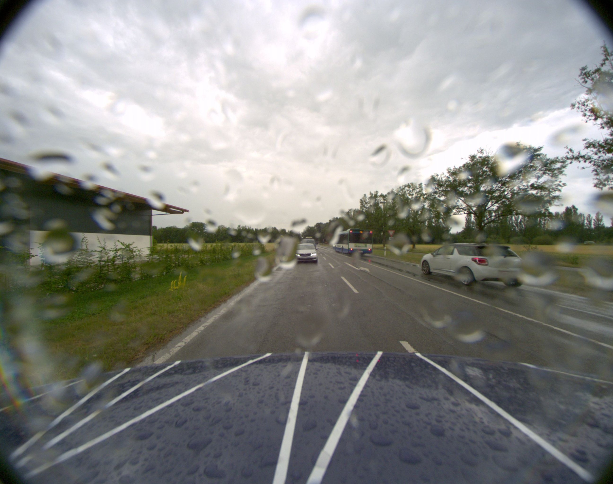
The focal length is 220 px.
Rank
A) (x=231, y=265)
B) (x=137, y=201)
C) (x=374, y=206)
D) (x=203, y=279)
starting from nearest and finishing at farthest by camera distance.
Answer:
1. (x=203, y=279)
2. (x=231, y=265)
3. (x=137, y=201)
4. (x=374, y=206)

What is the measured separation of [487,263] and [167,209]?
38.0m

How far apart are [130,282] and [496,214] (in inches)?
1185

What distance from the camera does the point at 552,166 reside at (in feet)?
65.8

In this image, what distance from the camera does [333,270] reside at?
1217cm

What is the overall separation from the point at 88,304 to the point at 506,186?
31.6 m

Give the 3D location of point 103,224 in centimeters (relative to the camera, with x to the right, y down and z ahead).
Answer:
(-2385, -234, 2515)

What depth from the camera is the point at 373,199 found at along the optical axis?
49750mm

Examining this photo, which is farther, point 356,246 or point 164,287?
point 356,246

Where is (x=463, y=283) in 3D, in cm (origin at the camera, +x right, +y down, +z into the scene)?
(540, 136, 746)

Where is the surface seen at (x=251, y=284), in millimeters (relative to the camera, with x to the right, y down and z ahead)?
(-2237, 1584, 8604)

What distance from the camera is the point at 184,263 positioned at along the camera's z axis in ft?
43.8

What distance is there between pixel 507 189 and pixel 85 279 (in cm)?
3426

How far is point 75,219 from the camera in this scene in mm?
22134

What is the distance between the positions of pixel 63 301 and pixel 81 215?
23436 mm

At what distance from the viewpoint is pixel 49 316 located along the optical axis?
5.74 metres

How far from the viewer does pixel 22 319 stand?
5.29m

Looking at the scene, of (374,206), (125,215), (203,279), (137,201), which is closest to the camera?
(203,279)

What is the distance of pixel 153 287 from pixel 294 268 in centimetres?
715

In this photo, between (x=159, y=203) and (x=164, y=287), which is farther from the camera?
(x=159, y=203)

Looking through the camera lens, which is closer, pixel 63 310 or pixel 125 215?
pixel 63 310

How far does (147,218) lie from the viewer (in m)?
32.1

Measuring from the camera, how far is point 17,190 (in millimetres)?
17716
